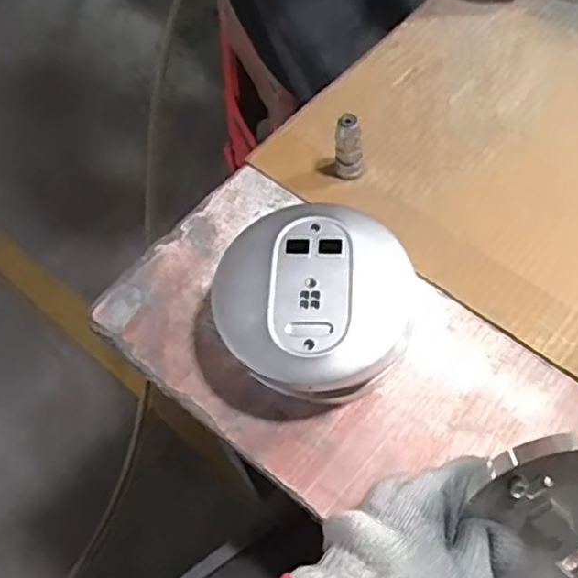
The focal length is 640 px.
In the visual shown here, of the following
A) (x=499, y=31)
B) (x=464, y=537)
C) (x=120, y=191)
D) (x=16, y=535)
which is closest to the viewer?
(x=464, y=537)

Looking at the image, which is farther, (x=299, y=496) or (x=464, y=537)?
(x=299, y=496)

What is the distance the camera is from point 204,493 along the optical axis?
2.927ft

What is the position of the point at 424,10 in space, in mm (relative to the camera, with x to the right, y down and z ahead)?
(136, -272, 649)

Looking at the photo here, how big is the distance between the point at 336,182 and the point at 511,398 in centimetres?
22.8

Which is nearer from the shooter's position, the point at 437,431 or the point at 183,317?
the point at 437,431

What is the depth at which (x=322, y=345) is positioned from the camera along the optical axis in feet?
1.350

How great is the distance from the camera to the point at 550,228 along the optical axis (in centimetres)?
50.8

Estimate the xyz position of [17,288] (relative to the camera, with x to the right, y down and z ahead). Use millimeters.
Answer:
(-502, 3, 1268)

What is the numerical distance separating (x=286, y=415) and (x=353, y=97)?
299 millimetres

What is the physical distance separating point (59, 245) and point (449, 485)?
109.5cm

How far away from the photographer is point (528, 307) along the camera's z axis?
0.474m

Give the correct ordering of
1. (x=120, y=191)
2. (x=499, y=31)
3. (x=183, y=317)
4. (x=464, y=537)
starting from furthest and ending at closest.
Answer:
(x=120, y=191)
(x=499, y=31)
(x=183, y=317)
(x=464, y=537)

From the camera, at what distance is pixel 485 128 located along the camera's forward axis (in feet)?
1.846

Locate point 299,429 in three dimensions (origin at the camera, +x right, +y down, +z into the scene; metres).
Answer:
(0.009, 0.099, 0.447)

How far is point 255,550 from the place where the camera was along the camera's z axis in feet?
1.734

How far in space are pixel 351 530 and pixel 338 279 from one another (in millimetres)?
164

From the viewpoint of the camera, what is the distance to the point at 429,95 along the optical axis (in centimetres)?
58.6

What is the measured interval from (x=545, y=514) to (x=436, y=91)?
0.390m

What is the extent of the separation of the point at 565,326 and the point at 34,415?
3.425 feet

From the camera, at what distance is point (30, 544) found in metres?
1.022

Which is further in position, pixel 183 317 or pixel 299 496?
pixel 183 317

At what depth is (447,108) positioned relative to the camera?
57.9cm
